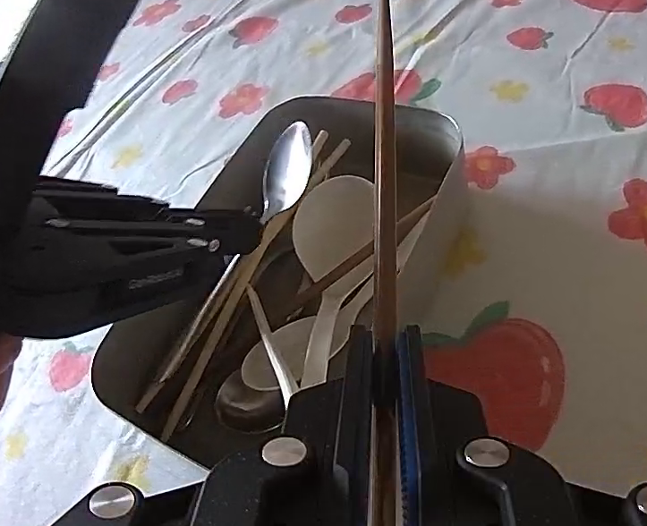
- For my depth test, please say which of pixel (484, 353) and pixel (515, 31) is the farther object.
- Pixel (515, 31)
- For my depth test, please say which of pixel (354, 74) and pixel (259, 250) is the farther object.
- Pixel (354, 74)
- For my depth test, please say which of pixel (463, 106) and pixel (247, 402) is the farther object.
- Pixel (463, 106)
